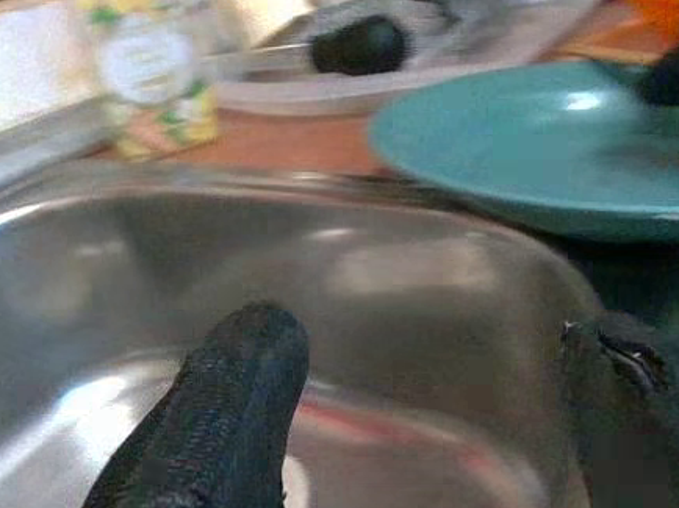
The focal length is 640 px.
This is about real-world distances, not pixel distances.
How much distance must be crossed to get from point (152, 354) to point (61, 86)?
0.24m

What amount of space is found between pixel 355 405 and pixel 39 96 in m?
0.35

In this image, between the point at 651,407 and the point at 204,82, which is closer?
the point at 651,407

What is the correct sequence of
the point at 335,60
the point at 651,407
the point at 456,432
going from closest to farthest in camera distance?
the point at 651,407 → the point at 456,432 → the point at 335,60

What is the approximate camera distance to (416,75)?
1.524 feet

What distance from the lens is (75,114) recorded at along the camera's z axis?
518 millimetres

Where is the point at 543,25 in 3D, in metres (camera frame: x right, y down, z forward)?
(0.203, -0.225, 0.626)

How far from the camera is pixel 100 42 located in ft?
1.41

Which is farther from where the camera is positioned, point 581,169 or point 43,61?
point 43,61

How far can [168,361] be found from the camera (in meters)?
0.46

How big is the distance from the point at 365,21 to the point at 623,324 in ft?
1.40

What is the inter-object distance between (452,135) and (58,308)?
0.911 feet

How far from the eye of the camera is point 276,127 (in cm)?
49.8

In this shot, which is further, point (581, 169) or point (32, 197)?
point (32, 197)

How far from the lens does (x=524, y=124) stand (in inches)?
13.69

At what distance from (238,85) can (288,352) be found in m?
0.47

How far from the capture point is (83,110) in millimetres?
523

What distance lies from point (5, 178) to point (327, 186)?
0.24 metres

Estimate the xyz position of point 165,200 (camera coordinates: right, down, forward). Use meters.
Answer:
(-0.108, -0.032, 0.402)

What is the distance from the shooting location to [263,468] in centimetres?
7.6

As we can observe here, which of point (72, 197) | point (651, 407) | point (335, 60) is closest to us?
point (651, 407)

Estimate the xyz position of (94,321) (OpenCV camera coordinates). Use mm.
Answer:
(-165, 46, 436)

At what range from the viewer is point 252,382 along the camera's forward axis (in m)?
0.08
